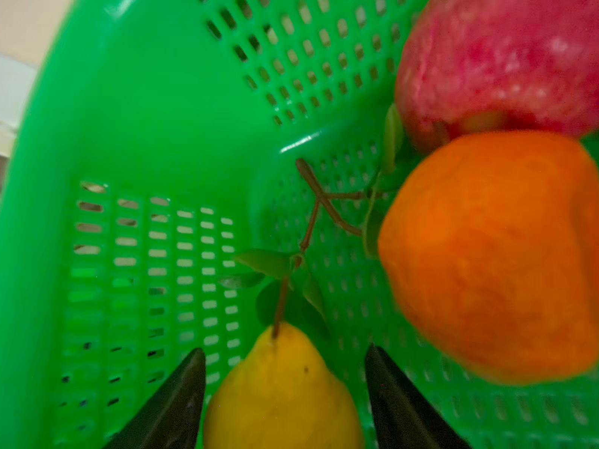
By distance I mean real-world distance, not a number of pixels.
The straight-line distance between the point at (x=429, y=331) and the point at (x=299, y=349) is 0.041 meters.
The point at (x=193, y=285) lies at roughly 0.110 meters from the camera.
The camera sees the point at (x=429, y=331) at a depth of 0.068 meters.
Looking at the point at (x=141, y=118) and the point at (x=0, y=257), what sits nearer the lens is the point at (x=0, y=257).
The point at (x=572, y=416) has a depth from the camera of 0.085 meters.
In camera coordinates, the point at (x=299, y=349) has a depth of 0.086 meters.
